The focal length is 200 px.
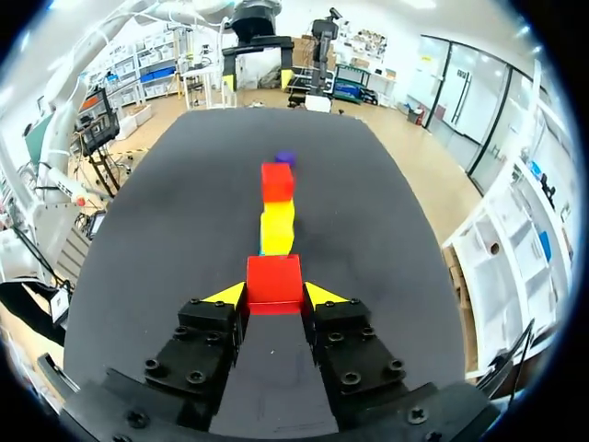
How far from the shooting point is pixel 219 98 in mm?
2582

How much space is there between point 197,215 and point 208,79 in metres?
2.781

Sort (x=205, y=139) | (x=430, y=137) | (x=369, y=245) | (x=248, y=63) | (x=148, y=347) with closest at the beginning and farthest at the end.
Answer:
(x=148, y=347) < (x=369, y=245) < (x=205, y=139) < (x=430, y=137) < (x=248, y=63)

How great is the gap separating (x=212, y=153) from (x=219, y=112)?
269 millimetres

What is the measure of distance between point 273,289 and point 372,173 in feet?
1.313

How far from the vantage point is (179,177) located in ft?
1.173

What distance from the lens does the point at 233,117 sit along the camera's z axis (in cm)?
54.9

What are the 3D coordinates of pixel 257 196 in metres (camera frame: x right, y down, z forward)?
(-0.044, -0.032, 0.337)

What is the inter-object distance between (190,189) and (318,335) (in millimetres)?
344

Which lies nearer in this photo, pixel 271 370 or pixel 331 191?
pixel 271 370

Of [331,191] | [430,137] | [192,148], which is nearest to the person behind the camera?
[331,191]

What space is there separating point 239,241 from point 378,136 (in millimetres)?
2724

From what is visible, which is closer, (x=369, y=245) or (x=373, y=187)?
(x=369, y=245)

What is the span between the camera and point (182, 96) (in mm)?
3022

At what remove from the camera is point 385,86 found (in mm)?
3307

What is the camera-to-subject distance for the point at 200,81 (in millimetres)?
2354

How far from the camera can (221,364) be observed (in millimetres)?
50

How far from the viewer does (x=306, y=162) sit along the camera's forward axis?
0.411m

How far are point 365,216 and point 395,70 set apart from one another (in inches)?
191.20

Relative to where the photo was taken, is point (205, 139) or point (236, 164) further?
point (205, 139)

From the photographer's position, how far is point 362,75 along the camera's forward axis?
3071mm

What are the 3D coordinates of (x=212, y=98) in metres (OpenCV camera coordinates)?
(-1.130, -1.882, 2.587)

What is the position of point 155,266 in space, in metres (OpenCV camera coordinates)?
(-0.185, 0.076, 0.235)
